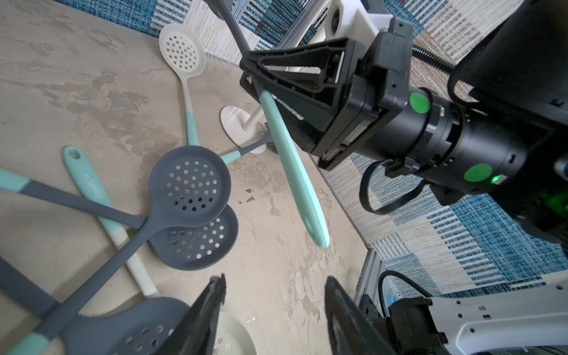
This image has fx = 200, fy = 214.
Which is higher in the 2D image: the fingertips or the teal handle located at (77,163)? In the 2D image, the teal handle located at (77,163) appears higher than the fingertips.
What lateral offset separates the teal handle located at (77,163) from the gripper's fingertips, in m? It's 0.220 meters to the left.
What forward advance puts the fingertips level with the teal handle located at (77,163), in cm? Roughly 14.0 centimeters ahead of the tips.
